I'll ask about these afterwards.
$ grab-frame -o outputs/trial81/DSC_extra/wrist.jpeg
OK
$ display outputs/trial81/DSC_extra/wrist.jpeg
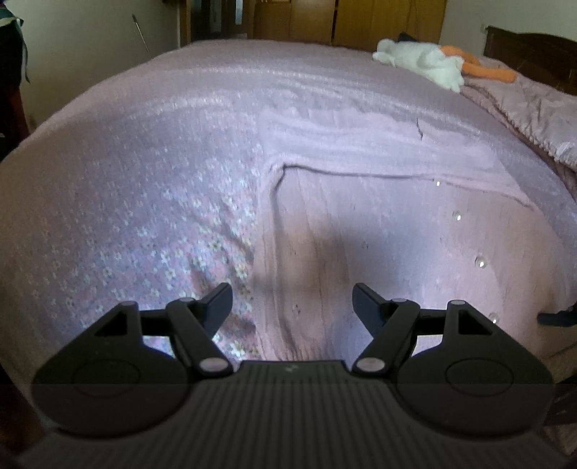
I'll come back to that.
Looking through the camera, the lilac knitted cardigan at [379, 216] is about 26.9 cm away.
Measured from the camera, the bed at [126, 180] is 27.6 cm away.
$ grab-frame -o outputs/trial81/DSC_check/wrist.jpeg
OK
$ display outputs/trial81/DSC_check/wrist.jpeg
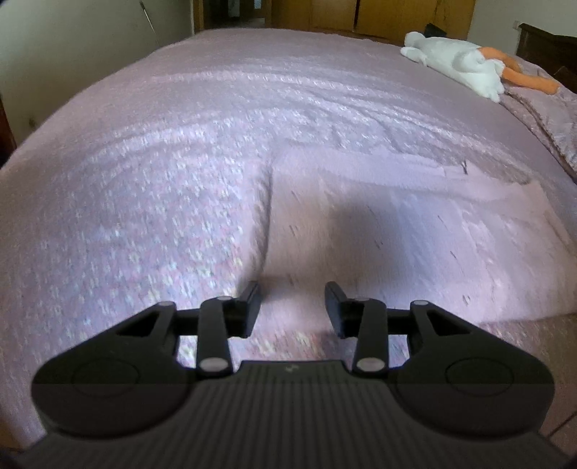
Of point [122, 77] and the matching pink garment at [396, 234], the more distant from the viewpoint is point [122, 77].
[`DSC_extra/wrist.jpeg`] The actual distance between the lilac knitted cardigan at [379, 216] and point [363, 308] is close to 16.5 cm.
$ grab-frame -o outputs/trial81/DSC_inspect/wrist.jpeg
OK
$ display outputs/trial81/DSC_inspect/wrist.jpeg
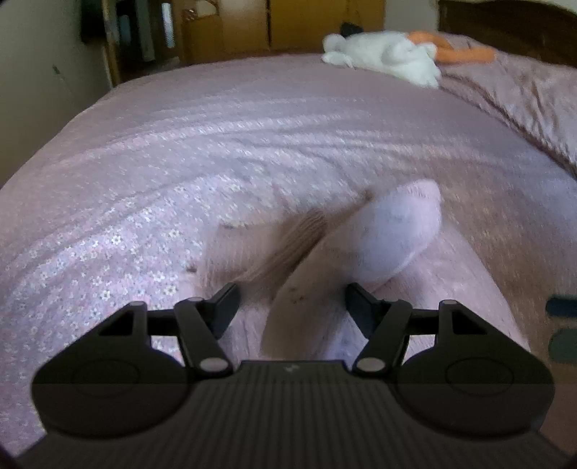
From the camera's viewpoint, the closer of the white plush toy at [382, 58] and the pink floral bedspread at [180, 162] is the pink floral bedspread.
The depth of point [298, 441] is 3.7 cm.
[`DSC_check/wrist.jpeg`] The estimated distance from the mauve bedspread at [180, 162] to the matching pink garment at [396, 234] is 25.6 cm.
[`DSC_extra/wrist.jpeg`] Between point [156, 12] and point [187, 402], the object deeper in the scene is point [156, 12].
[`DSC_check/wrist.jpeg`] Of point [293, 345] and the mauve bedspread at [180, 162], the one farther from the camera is the mauve bedspread at [180, 162].
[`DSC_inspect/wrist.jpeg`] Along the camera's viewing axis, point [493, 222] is 26.6 cm out.
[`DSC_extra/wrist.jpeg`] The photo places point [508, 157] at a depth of 47.2 cm.
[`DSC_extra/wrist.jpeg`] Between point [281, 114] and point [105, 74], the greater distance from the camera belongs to point [105, 74].
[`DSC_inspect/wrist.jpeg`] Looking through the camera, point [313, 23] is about 205.2 cm away.
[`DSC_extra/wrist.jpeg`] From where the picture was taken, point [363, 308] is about 12.2 cm away.
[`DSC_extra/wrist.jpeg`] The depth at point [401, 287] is 21.5 cm.
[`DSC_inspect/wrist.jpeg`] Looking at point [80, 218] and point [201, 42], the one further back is point [201, 42].
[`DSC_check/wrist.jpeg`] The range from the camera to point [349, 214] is 25.2 cm.
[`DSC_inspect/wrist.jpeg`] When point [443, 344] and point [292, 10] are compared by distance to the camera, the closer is point [443, 344].
